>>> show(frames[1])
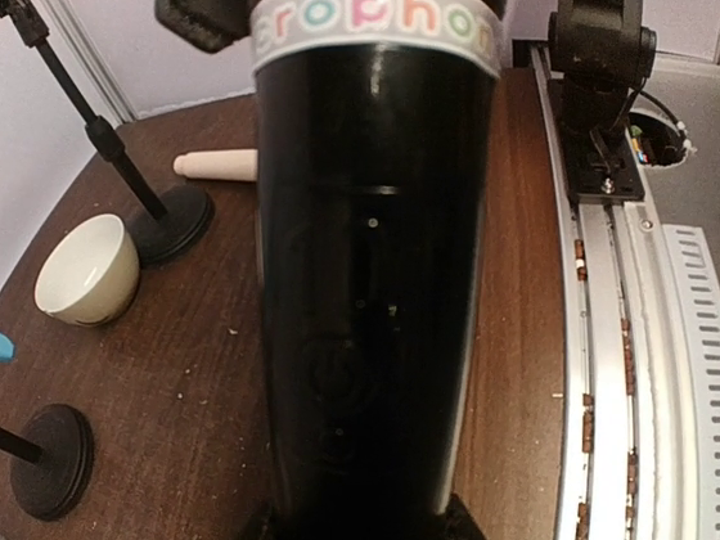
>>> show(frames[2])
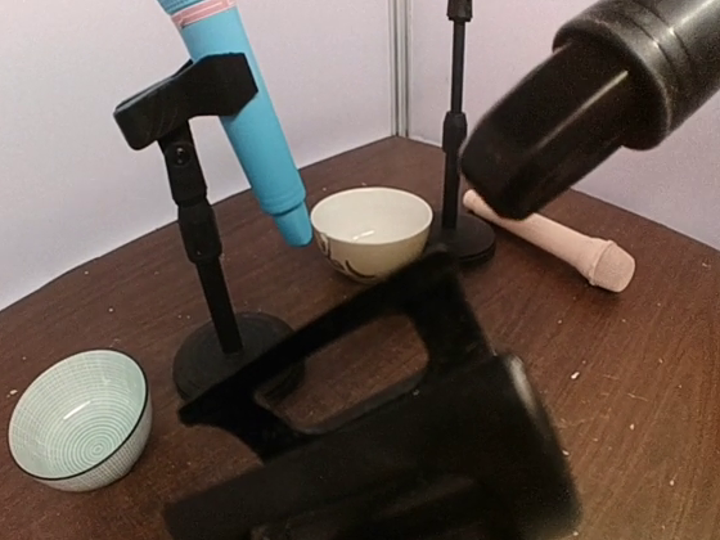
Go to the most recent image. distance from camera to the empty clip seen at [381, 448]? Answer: around 5.9 centimetres
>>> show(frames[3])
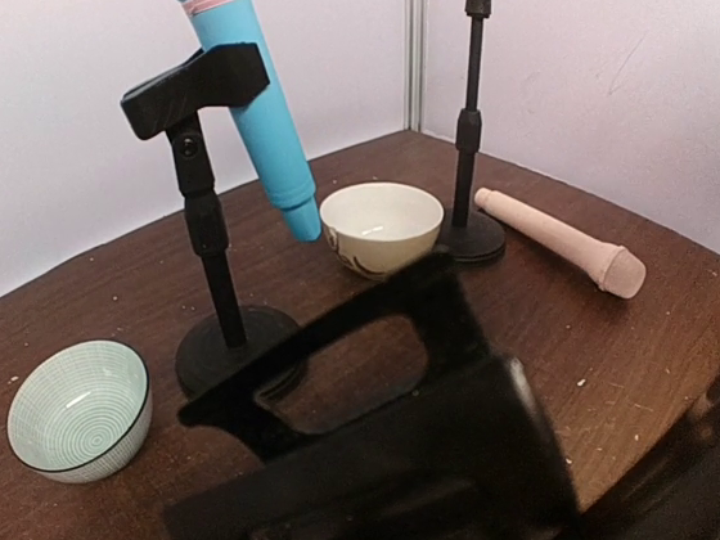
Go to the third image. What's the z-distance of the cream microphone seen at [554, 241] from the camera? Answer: around 43.8 centimetres
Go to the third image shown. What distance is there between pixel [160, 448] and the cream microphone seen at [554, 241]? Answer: around 42.3 centimetres
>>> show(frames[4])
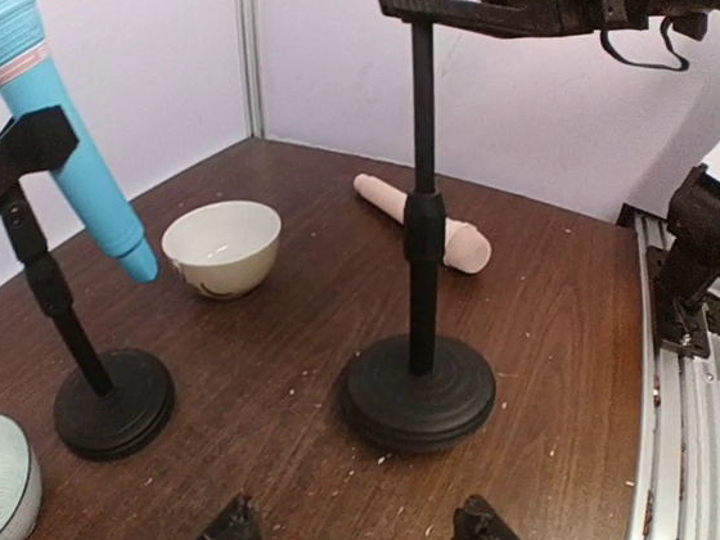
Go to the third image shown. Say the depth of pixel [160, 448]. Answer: around 26.8 centimetres
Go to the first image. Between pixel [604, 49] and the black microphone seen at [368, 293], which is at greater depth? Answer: pixel [604, 49]
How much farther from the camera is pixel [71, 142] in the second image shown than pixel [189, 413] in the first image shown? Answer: 15.5 centimetres
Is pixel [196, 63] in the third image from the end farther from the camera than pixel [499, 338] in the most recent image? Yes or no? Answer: no
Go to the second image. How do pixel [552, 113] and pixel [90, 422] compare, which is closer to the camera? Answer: pixel [552, 113]
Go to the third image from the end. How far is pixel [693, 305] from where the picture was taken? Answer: around 37.6 centimetres
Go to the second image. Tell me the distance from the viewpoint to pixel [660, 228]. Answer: around 51.3 centimetres
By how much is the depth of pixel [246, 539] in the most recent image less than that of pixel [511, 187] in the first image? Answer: 28.5 centimetres
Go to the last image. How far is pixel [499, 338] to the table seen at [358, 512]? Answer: around 20.5 centimetres
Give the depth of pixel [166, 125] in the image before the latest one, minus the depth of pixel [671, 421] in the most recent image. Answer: -8.4 centimetres
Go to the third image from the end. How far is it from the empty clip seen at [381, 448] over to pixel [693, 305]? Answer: around 48.1 centimetres
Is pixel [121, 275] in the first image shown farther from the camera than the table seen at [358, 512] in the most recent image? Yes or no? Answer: yes
